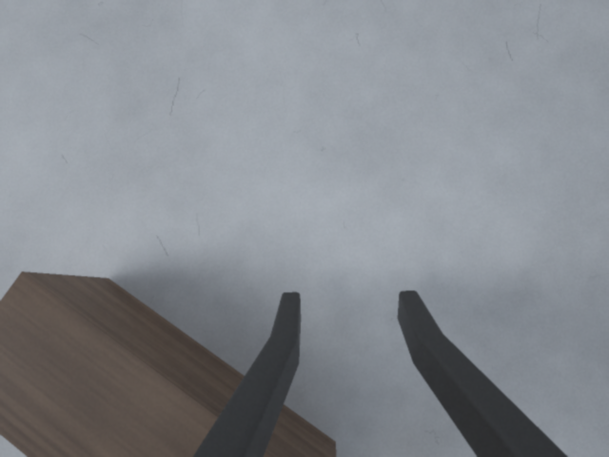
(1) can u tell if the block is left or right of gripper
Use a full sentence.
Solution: For alignment with the block, the direction of travel is left.
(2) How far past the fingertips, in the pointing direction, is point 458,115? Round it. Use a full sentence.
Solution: The approach-axis offset between the TCP and point 458,115 is 7 centimetres.
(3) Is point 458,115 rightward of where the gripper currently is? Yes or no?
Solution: Yes.
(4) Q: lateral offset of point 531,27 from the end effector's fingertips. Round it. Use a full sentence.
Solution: The lateral shift required before the jaws line up with point 531,27 is 9 centimetres right.
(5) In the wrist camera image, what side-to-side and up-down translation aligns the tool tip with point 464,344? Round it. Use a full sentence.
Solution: Along its own axes, the gripper should go toward point 464,344 by 5 centimetres right and 3 centimetres down.
